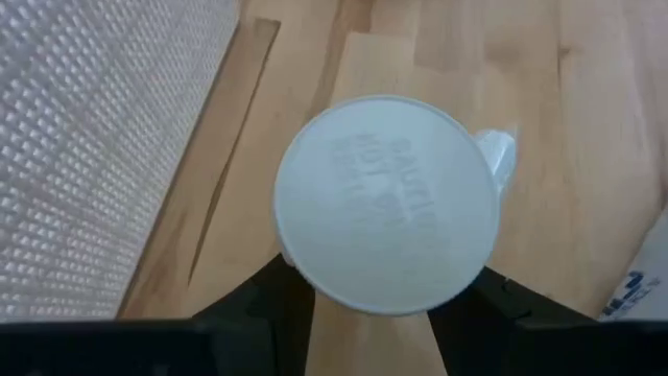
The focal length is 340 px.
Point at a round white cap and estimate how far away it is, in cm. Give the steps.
Location: (386, 198)
Edge pixels: (350, 101), (420, 310)
Size in pixels = √((420 - 350)² + (310 - 101)²) = 220 px
Real size ≈ 4.5 cm
Depth = focal length · real size / size in pixels = 340 · 4.5 / 220 = 7.0 cm
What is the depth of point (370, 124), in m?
0.072
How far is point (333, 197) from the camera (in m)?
0.068
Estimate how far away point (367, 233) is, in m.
0.066
